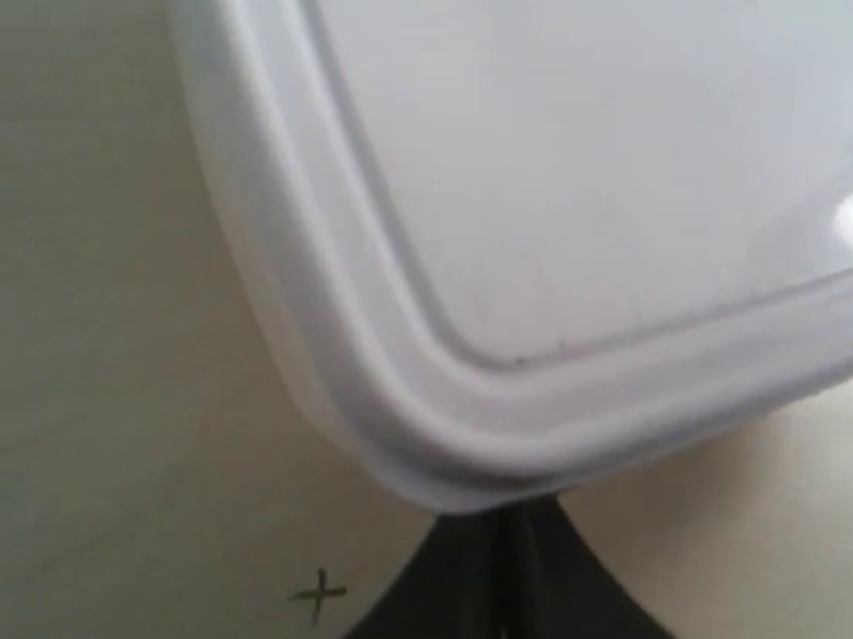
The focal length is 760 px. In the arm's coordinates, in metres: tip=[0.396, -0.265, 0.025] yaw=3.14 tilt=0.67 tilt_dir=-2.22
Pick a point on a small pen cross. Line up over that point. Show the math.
Small pen cross: at (321, 593)
Going straight down, the gripper lands at: (411, 510)
Offset right in the picture ~ -0.018 m
Offset up in the picture ~ -0.014 m
Picture right, in the arm's axes = (cos(yaw), sin(yaw)) = (cos(3.14), sin(3.14)) = (-1.000, 0.002)
Picture up, in the arm's axes = (-sin(yaw), cos(yaw)) = (-0.002, -1.000)
Move = offset right * picture right + offset up * picture up = -0.018 * (-1.000, 0.002) + (-0.014) * (-0.002, -1.000) = (0.018, 0.014) m
Target = tip + move = (0.396, -0.265) + (0.018, 0.014) = (0.414, -0.251) m
Distance to move = sqrt(0.018**2 + 0.014**2) = 0.023 m
Already lined up (within 0.02 m)? 0.023 >= 0.02, so no
